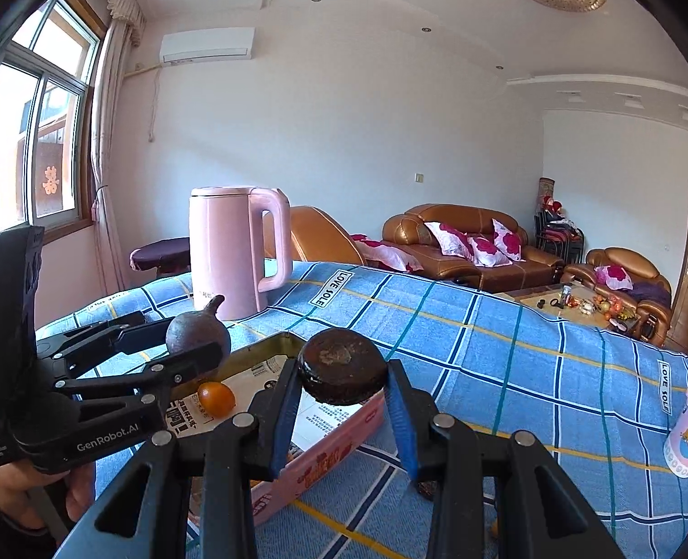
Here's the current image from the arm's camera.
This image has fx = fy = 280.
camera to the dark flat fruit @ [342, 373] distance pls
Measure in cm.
approximately 10.3 cm
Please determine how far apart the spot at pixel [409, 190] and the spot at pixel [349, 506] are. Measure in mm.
approximately 2798 mm
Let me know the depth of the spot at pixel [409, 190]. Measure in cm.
approximately 265.9 cm
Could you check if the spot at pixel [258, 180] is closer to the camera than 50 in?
no
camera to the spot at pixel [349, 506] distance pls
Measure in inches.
approximately 6.1 in
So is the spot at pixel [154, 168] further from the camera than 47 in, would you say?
yes
